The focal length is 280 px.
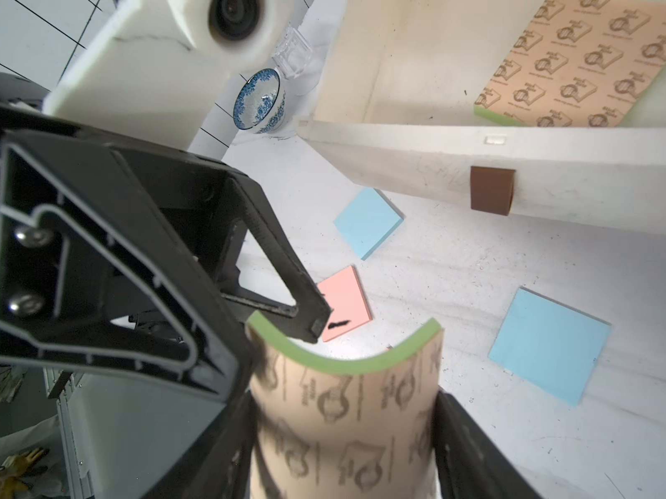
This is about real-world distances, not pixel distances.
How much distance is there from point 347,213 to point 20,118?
1.200 ft

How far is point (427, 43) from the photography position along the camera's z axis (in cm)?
22.7

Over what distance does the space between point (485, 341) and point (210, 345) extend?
303mm

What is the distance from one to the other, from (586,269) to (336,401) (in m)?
0.319

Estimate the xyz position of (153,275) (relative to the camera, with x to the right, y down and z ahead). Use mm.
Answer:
(-49, 7, 78)

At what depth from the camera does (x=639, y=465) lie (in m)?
0.218

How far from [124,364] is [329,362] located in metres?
0.069

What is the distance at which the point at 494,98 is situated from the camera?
18.1cm

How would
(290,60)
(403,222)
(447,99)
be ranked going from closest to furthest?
(447,99) < (403,222) < (290,60)

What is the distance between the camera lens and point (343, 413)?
70 mm

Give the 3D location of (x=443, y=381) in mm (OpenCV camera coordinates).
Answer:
(125, 139, 308)

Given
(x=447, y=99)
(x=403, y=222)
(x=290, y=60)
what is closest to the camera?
(x=447, y=99)

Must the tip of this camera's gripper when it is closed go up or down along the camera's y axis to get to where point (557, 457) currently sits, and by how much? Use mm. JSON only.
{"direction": "down", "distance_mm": 126}

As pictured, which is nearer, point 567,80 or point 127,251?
point 127,251

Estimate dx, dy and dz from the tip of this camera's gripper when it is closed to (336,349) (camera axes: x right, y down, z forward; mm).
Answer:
(1, 78, 291)

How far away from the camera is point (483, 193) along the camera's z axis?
0.154 m

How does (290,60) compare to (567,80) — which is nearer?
(567,80)

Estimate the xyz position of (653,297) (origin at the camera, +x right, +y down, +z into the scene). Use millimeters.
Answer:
(286, 40, 237)

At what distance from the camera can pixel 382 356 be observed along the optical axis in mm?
73

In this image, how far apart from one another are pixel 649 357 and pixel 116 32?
1.289ft

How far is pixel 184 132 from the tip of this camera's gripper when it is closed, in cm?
11.9

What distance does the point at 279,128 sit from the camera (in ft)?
1.881

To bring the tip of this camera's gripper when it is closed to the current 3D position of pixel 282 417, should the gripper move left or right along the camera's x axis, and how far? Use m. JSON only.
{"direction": "left", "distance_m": 0.018}

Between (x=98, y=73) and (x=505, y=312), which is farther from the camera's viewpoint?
(x=505, y=312)

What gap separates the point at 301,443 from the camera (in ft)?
0.238

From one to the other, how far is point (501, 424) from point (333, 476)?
28.3 cm

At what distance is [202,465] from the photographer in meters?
0.065
